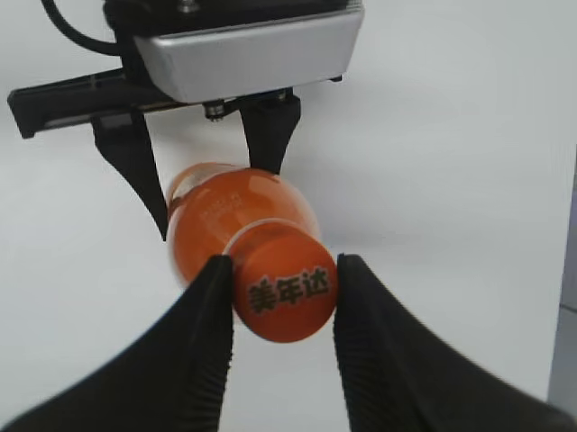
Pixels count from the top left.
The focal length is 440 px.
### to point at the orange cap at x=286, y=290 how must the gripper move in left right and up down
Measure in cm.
left 0.0, up 0.5

